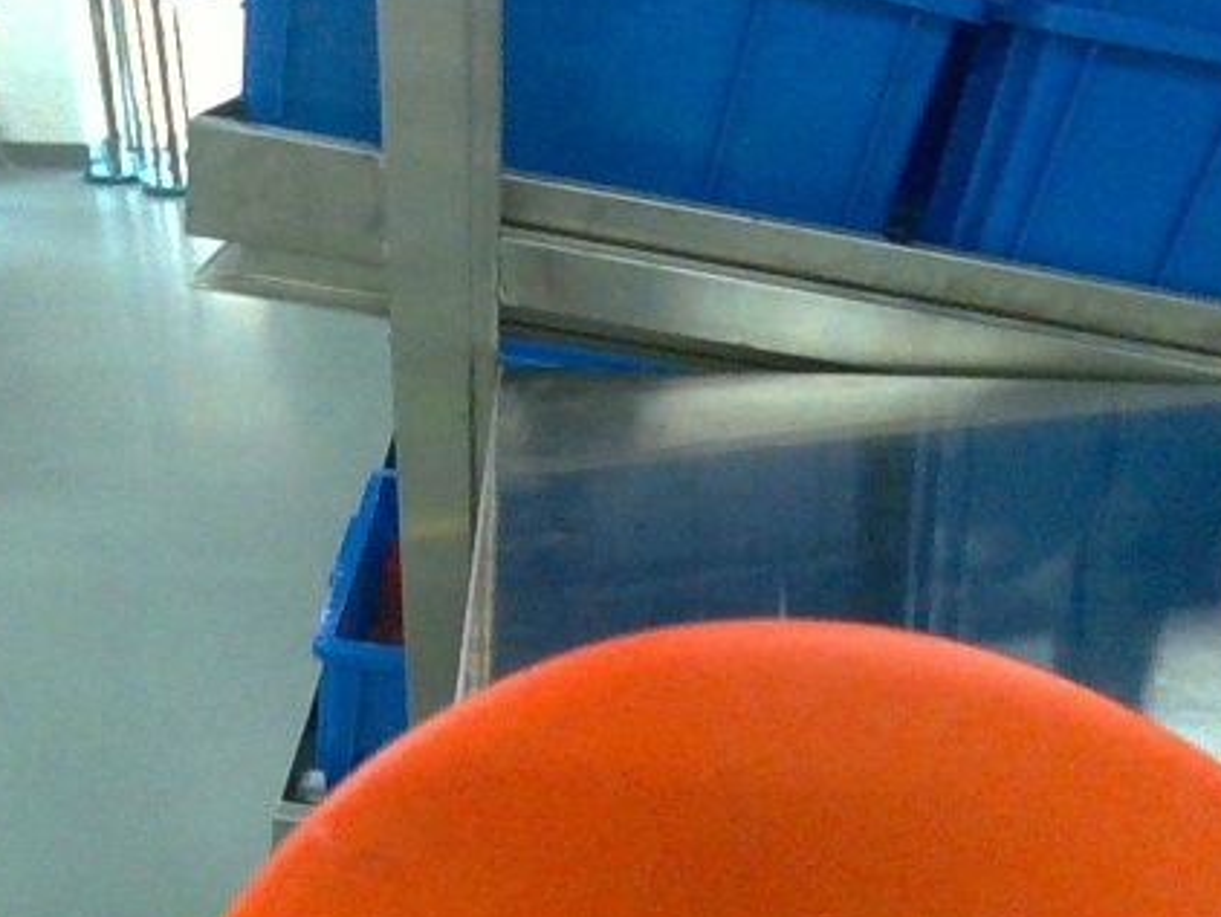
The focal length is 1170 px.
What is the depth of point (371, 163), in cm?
70.1
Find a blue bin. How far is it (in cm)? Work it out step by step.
Pixel: (1184, 160)
Edge pixels: (1170, 287), (1216, 36)
Apparent size = √((1216 - 1170)² + (287 - 36)²) = 255 px
Actual size ≈ 15.2 cm
Distance from the camera = focal length · actual size / apparent size = 1170 · 15.2 / 255 = 69.7 cm
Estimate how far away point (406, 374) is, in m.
0.702
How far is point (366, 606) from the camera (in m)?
1.079
